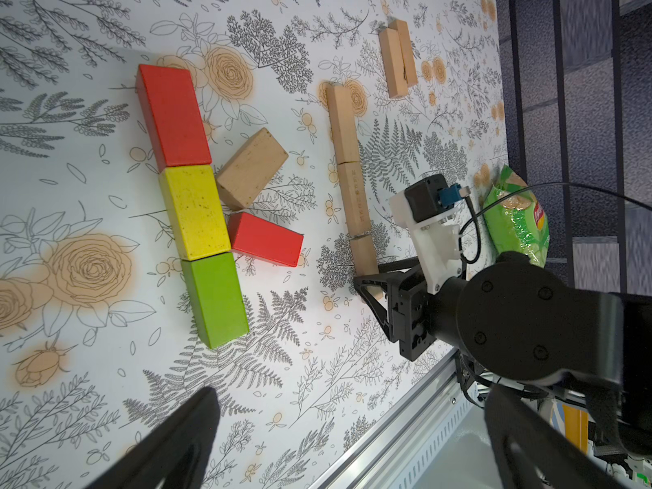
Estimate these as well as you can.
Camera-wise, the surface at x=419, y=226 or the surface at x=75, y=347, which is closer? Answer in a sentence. The surface at x=419, y=226 and the surface at x=75, y=347 differ in depth, and the closer of them is the surface at x=75, y=347.
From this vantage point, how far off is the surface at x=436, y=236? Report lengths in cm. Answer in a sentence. The distance between the lens and the surface at x=436, y=236 is 23.9 centimetres.
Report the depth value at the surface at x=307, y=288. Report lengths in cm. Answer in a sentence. From the lens, the surface at x=307, y=288 is about 28.5 centimetres away.
